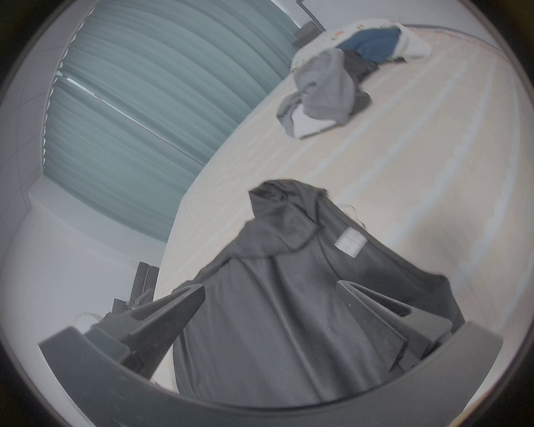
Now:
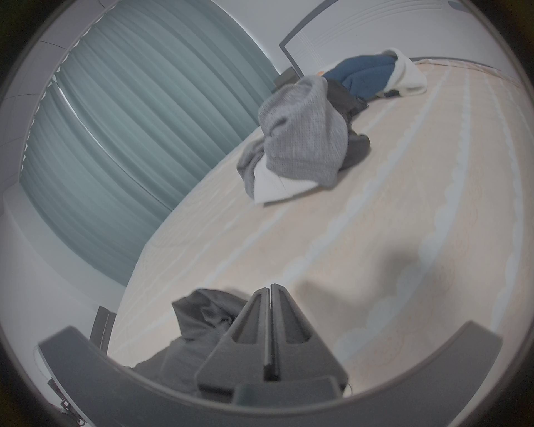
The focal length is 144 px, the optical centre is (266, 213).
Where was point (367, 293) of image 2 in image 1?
[359, 168]
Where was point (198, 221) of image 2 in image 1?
[243, 160]
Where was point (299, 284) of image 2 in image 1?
[325, 171]
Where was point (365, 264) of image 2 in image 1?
[358, 157]
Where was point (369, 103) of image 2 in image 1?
[379, 66]
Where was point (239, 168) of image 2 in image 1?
[278, 116]
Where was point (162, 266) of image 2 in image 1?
[214, 199]
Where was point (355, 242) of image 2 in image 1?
[354, 149]
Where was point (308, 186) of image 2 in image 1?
[330, 123]
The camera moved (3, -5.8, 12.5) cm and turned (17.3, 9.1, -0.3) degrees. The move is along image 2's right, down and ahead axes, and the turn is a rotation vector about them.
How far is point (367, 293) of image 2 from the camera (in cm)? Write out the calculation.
In image 1: (359, 168)
Lens distortion: too large to triangulate
Depth ≈ 7.8 cm
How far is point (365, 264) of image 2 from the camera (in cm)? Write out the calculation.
In image 1: (358, 157)
Lens distortion: too large to triangulate
Depth ≈ 9.1 cm
